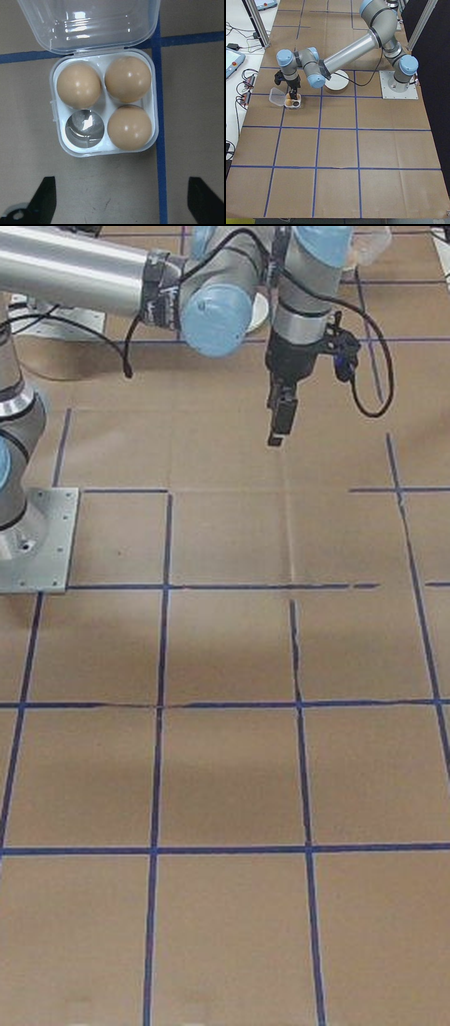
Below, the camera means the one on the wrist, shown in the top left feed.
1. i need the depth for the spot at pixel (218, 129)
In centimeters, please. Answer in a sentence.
From where the picture was taken, the spot at pixel (218, 129) is about 25.9 cm away.
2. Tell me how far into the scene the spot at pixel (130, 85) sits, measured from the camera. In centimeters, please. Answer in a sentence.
The z-distance from the camera to the spot at pixel (130, 85) is 18.4 cm.
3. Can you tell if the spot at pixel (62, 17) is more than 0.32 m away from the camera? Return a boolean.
false
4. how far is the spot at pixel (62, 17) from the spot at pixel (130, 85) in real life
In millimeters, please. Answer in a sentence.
The spot at pixel (130, 85) and the spot at pixel (62, 17) are 114 mm apart.
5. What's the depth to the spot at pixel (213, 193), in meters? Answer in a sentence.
In this image, the depth of the spot at pixel (213, 193) is roughly 0.120 m.
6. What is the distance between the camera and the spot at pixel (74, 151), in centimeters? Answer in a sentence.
The estimated depth of the spot at pixel (74, 151) from the camera is 22.6 cm.
